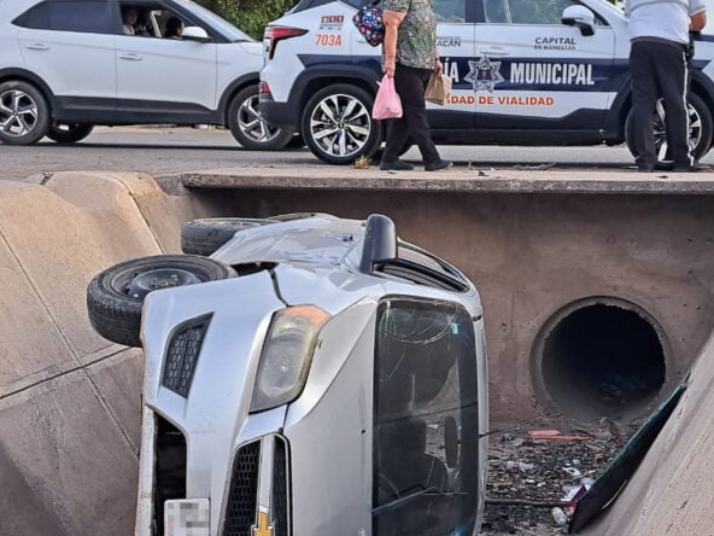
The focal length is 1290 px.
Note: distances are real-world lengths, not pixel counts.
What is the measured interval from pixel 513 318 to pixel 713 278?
1.71 meters

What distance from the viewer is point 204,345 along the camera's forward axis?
4.82 metres

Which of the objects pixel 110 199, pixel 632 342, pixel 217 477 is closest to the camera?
pixel 217 477

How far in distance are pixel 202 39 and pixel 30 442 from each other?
9.01 metres

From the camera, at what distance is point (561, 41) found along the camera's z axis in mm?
12269

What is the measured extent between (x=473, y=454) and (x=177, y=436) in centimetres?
190

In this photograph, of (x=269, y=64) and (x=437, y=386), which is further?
(x=269, y=64)

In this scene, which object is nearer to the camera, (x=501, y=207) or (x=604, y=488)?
(x=604, y=488)

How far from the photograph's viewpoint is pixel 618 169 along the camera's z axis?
488 inches

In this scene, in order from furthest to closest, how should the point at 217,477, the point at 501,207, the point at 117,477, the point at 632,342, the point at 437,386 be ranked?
the point at 632,342 > the point at 501,207 > the point at 117,477 > the point at 437,386 > the point at 217,477

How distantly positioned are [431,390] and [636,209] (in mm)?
5563

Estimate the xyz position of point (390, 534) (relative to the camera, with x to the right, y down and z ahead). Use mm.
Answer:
(139, 1113, 5362)

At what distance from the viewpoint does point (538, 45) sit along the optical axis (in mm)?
12303

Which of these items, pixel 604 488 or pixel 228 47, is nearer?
pixel 604 488

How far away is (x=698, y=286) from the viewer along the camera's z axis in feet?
35.5

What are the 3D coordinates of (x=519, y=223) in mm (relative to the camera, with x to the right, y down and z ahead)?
(1391, -376, 11076)

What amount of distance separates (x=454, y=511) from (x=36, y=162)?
24.7 ft

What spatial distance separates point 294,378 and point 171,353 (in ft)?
1.55

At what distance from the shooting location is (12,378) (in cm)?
667

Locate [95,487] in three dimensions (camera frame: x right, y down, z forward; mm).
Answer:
(-1401, 1175, 6909)

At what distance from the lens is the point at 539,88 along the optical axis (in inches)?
484

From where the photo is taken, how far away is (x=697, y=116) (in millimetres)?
12156

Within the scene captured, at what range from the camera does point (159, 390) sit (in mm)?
4806
